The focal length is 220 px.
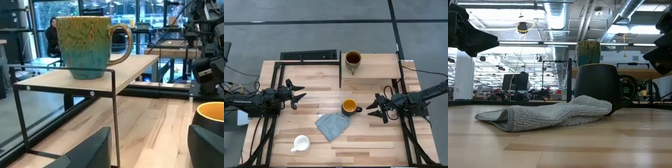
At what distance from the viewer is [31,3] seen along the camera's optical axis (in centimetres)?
439.8

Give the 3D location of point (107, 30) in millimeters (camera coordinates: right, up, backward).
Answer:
(-7, 94, -393)

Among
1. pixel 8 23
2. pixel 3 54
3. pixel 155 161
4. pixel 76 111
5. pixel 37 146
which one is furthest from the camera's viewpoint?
pixel 8 23

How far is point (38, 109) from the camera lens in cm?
278.5

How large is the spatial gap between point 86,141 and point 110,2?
427.6cm

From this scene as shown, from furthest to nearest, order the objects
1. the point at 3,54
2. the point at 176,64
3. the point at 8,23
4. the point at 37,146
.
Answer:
the point at 8,23, the point at 3,54, the point at 176,64, the point at 37,146

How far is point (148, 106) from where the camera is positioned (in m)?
0.670

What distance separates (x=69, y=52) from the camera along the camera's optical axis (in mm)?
392

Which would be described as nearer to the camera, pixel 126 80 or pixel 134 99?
pixel 126 80

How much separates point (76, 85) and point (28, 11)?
4.123 meters

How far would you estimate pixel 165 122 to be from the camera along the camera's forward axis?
558 millimetres

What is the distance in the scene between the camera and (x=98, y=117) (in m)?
0.606

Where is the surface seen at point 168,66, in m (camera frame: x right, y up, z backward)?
(0.754, 0.235, -2.870)

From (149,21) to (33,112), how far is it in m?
2.448

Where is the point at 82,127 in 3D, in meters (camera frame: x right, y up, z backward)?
(-0.073, -0.111, -0.550)

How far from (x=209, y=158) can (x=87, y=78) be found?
0.345 m

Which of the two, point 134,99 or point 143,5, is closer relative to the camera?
point 134,99

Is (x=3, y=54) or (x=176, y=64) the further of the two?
(x=3, y=54)

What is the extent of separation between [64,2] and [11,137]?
9.898ft

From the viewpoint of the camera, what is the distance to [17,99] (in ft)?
1.395

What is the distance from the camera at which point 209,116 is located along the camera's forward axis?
1.238 ft

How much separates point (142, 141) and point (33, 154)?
0.742ft

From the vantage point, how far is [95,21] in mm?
376
